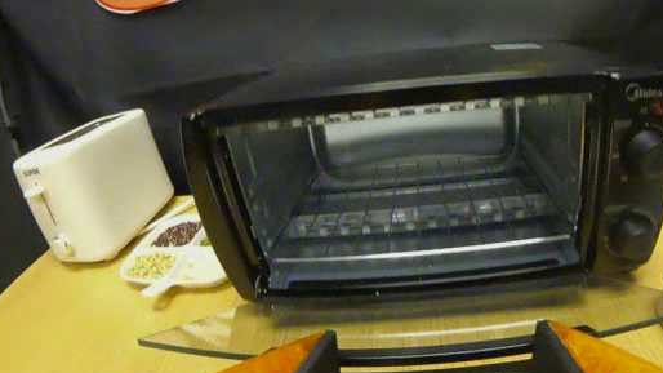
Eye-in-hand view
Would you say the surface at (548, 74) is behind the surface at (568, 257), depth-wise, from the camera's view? nope
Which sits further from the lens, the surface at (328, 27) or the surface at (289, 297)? surface at (328, 27)
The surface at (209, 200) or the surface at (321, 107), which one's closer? surface at (321, 107)
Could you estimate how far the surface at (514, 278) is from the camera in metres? 0.268
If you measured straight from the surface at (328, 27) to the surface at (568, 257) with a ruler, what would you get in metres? 0.455
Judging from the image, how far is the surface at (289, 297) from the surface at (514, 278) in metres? 0.168
